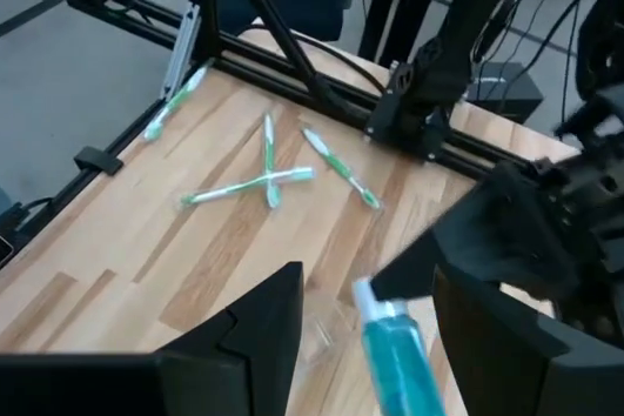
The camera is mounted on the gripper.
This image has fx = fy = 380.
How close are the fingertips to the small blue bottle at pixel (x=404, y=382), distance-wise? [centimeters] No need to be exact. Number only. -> 7
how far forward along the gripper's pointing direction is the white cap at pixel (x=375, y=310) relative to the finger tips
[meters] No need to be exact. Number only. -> 0.05
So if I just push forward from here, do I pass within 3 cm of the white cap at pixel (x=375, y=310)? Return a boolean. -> false
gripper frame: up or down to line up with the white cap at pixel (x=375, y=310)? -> down
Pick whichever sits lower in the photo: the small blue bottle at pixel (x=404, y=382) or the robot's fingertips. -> the small blue bottle at pixel (x=404, y=382)
